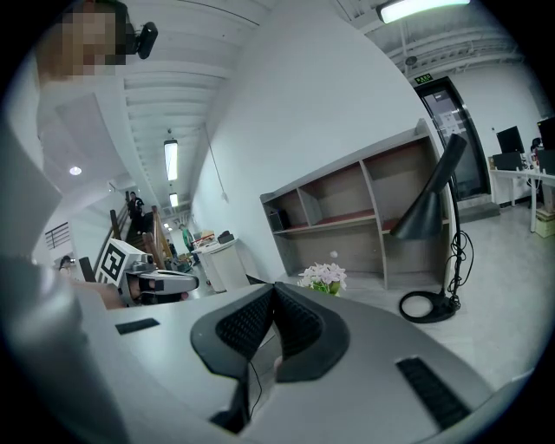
<question>Which is farther away in this picture, the surface at (261, 264) or the surface at (378, 221)? Reply in plain English.</question>
<answer>The surface at (261, 264), it's more distant.</answer>
<question>Is the separation between the surface at (364, 157) and the camera under 1.8 ft? (yes/no)</question>
<answer>Yes.</answer>
<question>The surface at (395, 192): less than 0.72 ft from camera? (yes/no)</question>
<answer>No.</answer>
<question>ok so the surface at (181, 229) and the surface at (161, 179), which one is further away from the camera in this shot
Reply in plain English.</question>
<answer>It would be the surface at (181, 229).</answer>
